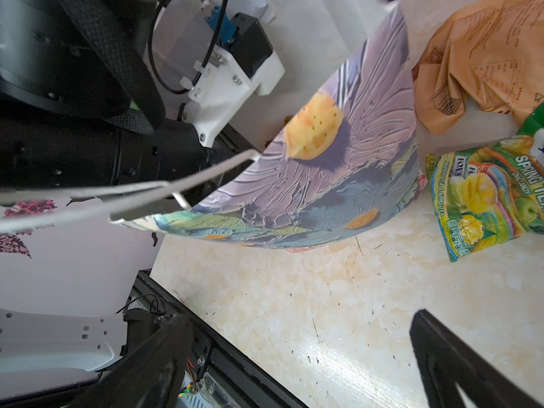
If each half of the frame held a separate inventory, which half's inventory, right or left, would contain the tan pouch at 496,53?
1. left 2. right
2. right
A stop to keep the tan pouch at 496,53 from being dragged toward the gripper should go on which side of the tan pouch at 496,53, left or right, in the camera's view?
1. left 2. right
1. left
